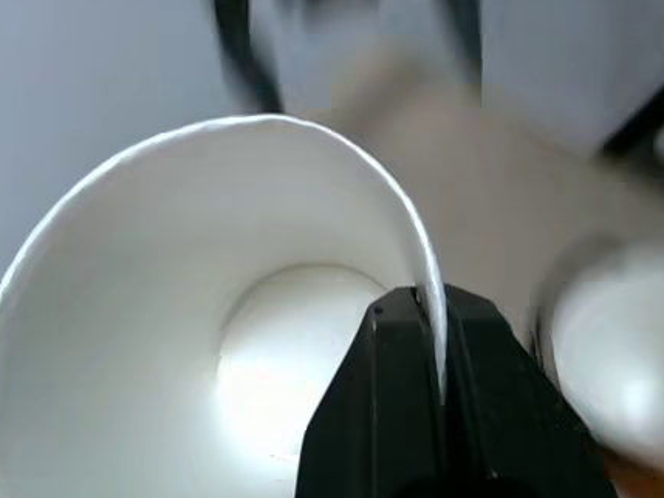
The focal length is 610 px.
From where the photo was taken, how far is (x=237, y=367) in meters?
0.156

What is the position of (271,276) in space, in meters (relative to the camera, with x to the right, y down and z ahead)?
(-0.015, 0.007, 0.157)

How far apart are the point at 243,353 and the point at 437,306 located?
0.089 meters

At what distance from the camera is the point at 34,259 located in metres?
0.093

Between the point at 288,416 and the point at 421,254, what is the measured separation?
0.263 ft

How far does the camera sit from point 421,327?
0.250 ft

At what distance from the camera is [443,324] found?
0.076 metres

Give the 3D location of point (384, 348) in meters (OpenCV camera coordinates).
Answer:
(0.006, 0.012, 0.072)

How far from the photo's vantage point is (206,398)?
0.151 m

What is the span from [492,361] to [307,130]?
44mm

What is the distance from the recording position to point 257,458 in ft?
0.488

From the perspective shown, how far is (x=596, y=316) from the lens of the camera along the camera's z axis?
25.0 centimetres

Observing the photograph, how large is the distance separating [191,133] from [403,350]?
0.049m

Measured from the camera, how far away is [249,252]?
147 mm

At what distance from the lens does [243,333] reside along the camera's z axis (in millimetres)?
157

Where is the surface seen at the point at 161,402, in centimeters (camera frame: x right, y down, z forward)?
(-3.9, 3.5, 13.9)
